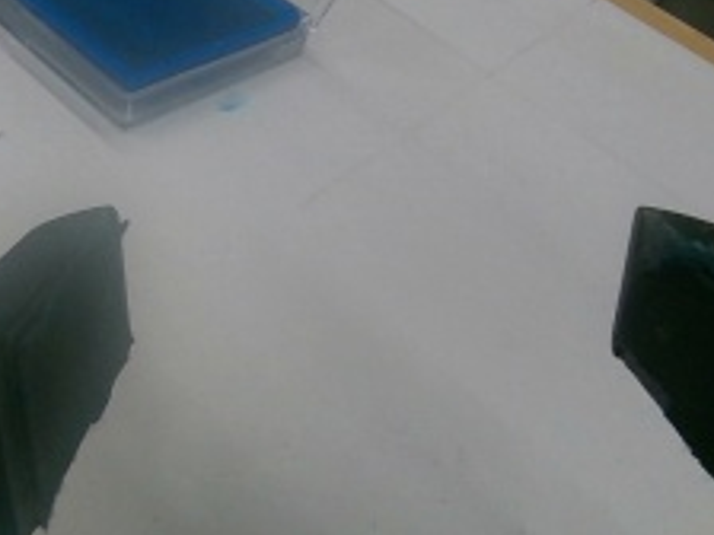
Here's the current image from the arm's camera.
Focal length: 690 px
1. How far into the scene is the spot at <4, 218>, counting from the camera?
17.1 cm.
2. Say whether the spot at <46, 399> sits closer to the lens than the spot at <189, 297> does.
Yes.
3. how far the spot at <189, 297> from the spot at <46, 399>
10.0 cm.
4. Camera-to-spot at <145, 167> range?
19.9 cm.
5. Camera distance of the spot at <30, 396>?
7.2 cm.
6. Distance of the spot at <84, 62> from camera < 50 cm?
Yes.
